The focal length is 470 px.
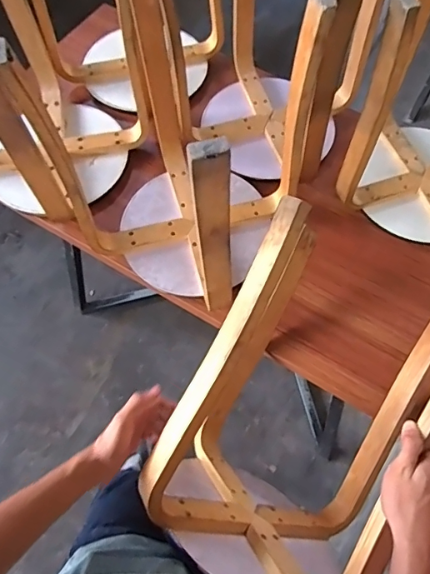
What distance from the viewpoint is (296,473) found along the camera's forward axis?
1.40 metres

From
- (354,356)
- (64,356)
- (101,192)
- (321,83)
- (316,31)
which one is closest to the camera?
(316,31)

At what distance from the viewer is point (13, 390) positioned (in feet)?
5.11

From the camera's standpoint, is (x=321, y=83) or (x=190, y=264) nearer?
(x=321, y=83)

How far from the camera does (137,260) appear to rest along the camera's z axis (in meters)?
0.87

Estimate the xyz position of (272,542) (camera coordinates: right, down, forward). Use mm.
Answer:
(78, 342, 629)

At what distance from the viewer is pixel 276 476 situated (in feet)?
4.64

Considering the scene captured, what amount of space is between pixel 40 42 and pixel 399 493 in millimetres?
1035

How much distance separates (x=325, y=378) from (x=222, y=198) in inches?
16.58

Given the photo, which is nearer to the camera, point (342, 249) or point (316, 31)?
point (316, 31)

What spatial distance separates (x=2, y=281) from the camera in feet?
5.68

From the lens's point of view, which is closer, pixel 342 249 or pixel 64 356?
pixel 342 249

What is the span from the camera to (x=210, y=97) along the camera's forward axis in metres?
1.07

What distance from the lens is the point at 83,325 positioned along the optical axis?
5.310 feet

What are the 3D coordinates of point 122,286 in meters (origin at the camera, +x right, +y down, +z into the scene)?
(-0.335, -0.004, 1.716)

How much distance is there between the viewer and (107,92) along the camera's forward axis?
3.659 ft

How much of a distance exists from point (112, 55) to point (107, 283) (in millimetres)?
804

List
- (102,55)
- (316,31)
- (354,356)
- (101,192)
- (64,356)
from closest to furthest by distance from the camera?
(316,31) → (354,356) → (101,192) → (102,55) → (64,356)

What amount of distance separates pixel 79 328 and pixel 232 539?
1.12 meters

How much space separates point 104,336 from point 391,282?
105.1cm

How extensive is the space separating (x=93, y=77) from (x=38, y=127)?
603 mm

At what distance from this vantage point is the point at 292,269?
766 mm

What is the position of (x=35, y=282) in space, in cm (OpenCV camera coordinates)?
(-64.4, -2.0, 172.0)
